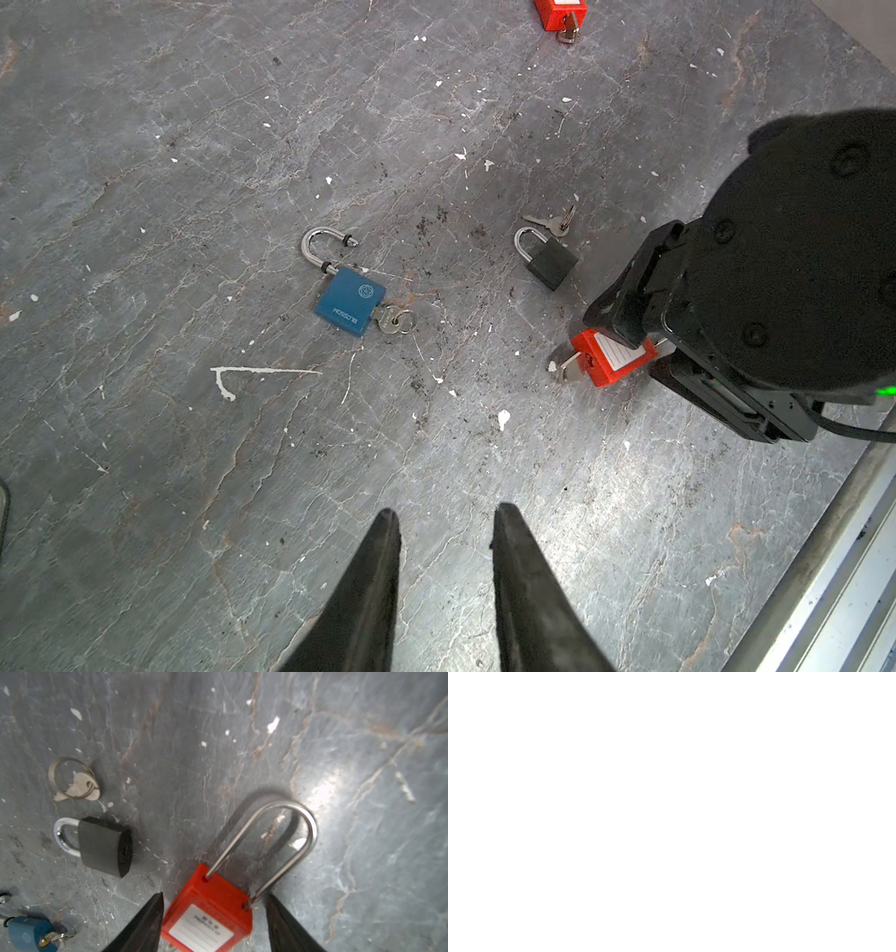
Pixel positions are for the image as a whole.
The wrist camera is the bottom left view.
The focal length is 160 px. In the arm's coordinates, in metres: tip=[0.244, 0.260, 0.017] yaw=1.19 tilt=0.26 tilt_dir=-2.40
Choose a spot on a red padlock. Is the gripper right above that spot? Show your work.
Red padlock: pixel (208, 914)
Spot straight below the gripper: (212, 901)
Gap right in the picture: about 0.001 m
Gap up in the picture: about 0.006 m (measured in the arm's xy plane; from this camera angle, the point appears below the landing spot)
Picture right, in the arm's axes = (cos(yaw), sin(yaw)) = (cos(1.19), sin(1.19)) = (0.372, 0.928)
Picture up, in the arm's axes = (-sin(yaw), cos(yaw)) = (-0.928, 0.372)
Move = gap right * picture right + gap up * picture up = 0.001 * (0.372, 0.928) + 0.006 * (-0.928, 0.372) = (-0.005, 0.003) m
Target = tip + move = (0.244, 0.260) + (-0.005, 0.003) = (0.239, 0.263) m
Length of the move = sqrt((-0.005)^2 + 0.003^2) = 0.006 m
Lined up (within 0.02 m)? 0.006 < 0.02, so yes
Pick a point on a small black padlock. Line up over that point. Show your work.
Small black padlock: pixel (104, 845)
Spot straight below the gripper: (212, 901)
Gap right in the picture: about -0.064 m
Gap up in the picture: about 0.030 m
Picture right, in the arm's axes = (cos(yaw), sin(yaw)) = (cos(1.19), sin(1.19)) = (0.372, 0.928)
Picture up, in the arm's axes = (-sin(yaw), cos(yaw)) = (-0.928, 0.372)
Move = gap right * picture right + gap up * picture up = -0.064 * (0.372, 0.928) + 0.030 * (-0.928, 0.372) = (-0.052, -0.048) m
Target = tip + move = (0.244, 0.260) + (-0.052, -0.048) = (0.192, 0.212) m
Length of the move = sqrt((-0.052)^2 + (-0.048)^2) = 0.071 m
Lined up already (within 0.02 m)? 0.071 >= 0.02, so no
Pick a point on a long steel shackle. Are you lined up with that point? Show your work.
Long steel shackle: pixel (313, 829)
Spot straight below the gripper: (212, 901)
Gap right in the picture: about 0.048 m
Gap up in the picture: about 0.046 m
Picture right, in the arm's axes = (cos(yaw), sin(yaw)) = (cos(1.19), sin(1.19)) = (0.372, 0.928)
Picture up, in the arm's axes = (-sin(yaw), cos(yaw)) = (-0.928, 0.372)
Move = gap right * picture right + gap up * picture up = 0.048 * (0.372, 0.928) + 0.046 * (-0.928, 0.372) = (-0.025, 0.062) m
Target = tip + move = (0.244, 0.260) + (-0.025, 0.062) = (0.219, 0.322) m
Length of the move = sqrt((-0.025)^2 + 0.062^2) = 0.067 m
Lined up (within 0.02 m)? 0.067 >= 0.02, so no
